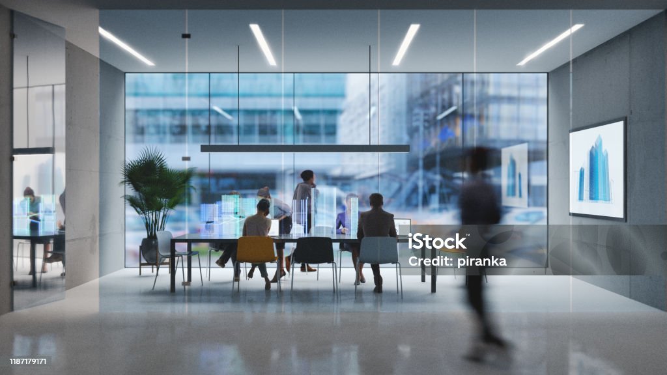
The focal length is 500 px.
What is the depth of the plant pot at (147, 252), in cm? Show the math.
Endpoints: (148, 238), (148, 263)
Physical span ≈ 39.4 cm
Span in the image = 263 − 238 = 25 px
Depth = focal length × physical span / span in the image = 500 × 39.4 / 25 = 788.0 cm
